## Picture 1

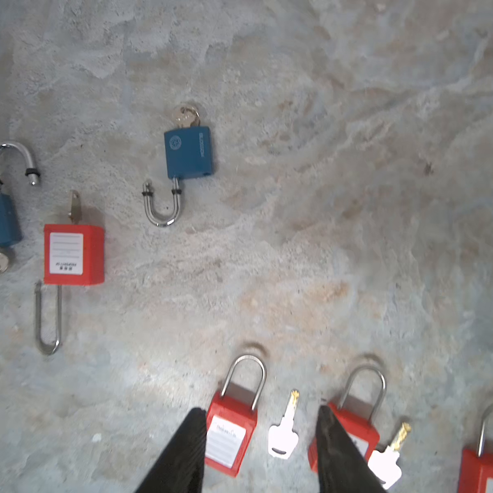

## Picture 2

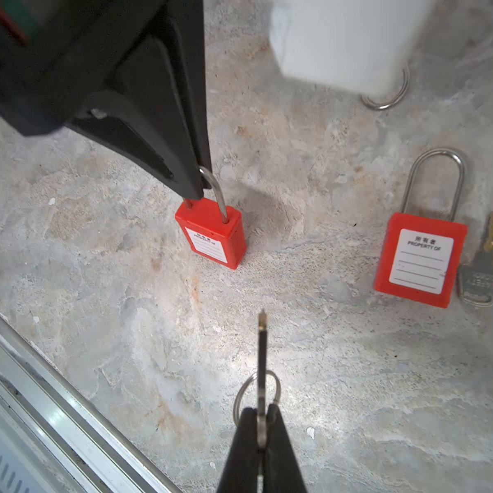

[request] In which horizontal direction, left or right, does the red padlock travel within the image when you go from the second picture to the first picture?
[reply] left
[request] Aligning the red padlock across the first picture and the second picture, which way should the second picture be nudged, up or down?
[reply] down
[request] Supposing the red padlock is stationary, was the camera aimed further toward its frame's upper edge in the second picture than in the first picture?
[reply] no
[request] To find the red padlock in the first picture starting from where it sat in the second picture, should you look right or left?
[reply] left
